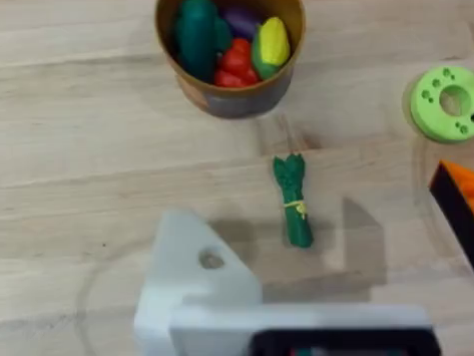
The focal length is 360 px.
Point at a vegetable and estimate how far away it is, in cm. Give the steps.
Location: (292, 200)
Edge pixels: (288, 156), (297, 246)
Size in pixels = √((297 - 288)² + (246 - 156)²) = 90 px
Actual size ≈ 10.3 cm
Distance = focal length · actual size / size in pixels = 360 · 10.3 / 90 = 41.2 cm
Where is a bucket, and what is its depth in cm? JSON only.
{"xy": [229, 45], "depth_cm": 39.6}
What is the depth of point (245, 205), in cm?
41.8
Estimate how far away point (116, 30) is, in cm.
48.7
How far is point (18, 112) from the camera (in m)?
0.442
